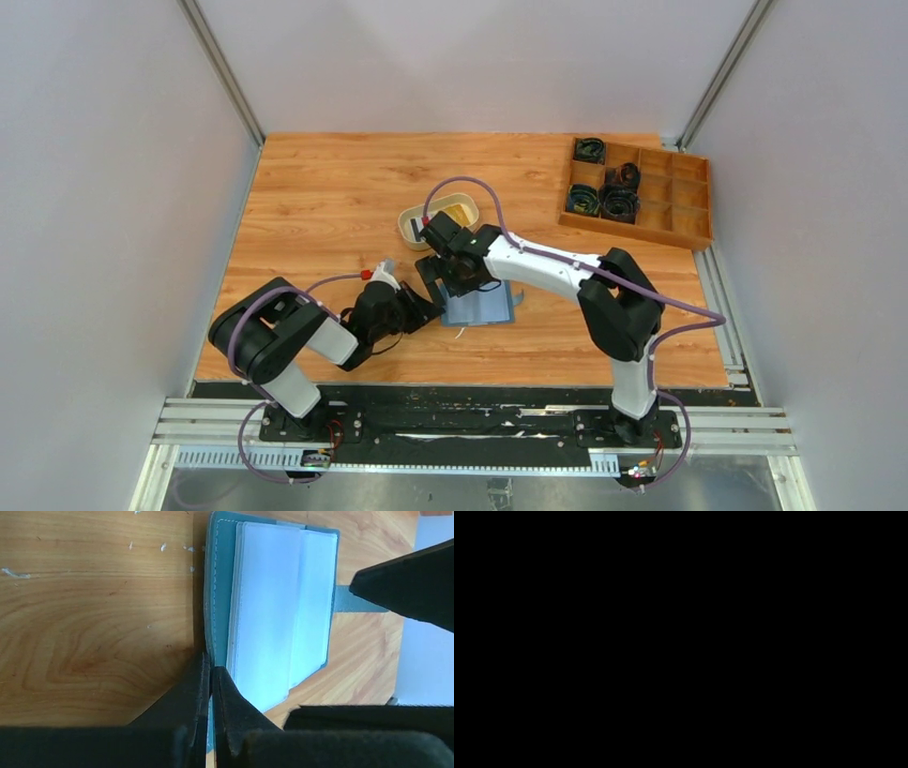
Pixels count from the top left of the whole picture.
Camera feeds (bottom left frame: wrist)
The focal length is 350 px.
Question: which one is more distant pixel column 256, row 519 or pixel column 140, row 759
Answer: pixel column 256, row 519

Question: which one is more distant pixel column 362, row 674 or the card at column 265, row 616
Answer: pixel column 362, row 674

Question: which one is more distant pixel column 190, row 719 or pixel column 420, row 530
Answer: pixel column 420, row 530

Question: which one is more distant pixel column 76, row 516 or pixel column 390, row 570
Answer: pixel column 390, row 570

Question: The card at column 265, row 616 to pixel column 362, row 674, how far, in inches? Number only.
Answer: 11.3

Question: need distance pixel column 390, row 570 to pixel column 76, row 516
Give it in inches. Number only.
Answer: 5.4

Question: Calculate the distance from pixel column 420, row 530 to pixel column 256, row 519. Give it in inches. Number only.
Answer: 24.9

Question: What's the straight distance from pixel column 140, row 759 over to pixel column 190, row 719, in inches? Number only.
Answer: 2.1

